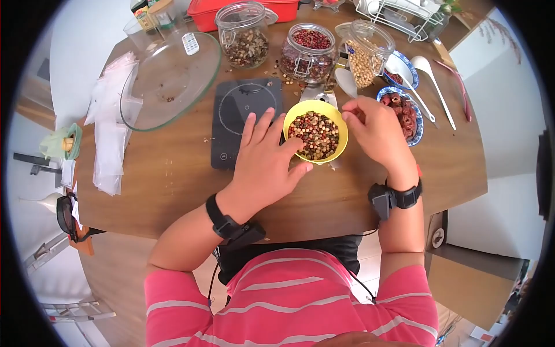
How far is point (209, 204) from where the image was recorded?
0.830ft

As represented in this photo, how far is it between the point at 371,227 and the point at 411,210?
16.0 cm

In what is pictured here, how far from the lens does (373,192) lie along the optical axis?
0.251 meters

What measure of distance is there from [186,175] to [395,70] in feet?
1.854

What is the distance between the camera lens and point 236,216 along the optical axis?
0.245 metres

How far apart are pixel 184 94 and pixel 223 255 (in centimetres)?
45.7

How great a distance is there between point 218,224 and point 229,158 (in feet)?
0.443

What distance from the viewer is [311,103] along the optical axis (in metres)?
0.332

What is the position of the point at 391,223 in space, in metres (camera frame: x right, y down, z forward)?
(0.209, 0.092, 0.271)

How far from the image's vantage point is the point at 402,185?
22.3 centimetres

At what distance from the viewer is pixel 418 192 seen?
22.0 cm

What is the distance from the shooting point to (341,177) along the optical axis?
34.5 cm

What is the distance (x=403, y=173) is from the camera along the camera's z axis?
0.218 metres

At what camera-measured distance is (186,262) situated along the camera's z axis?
0.799 feet

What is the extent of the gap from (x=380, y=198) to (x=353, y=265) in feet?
0.997

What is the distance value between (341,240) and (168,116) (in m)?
0.517

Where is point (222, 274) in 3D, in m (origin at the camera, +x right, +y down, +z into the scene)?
(-0.173, 0.309, 0.468)

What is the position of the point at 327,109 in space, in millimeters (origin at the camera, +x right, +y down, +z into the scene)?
(98, -131, 334)
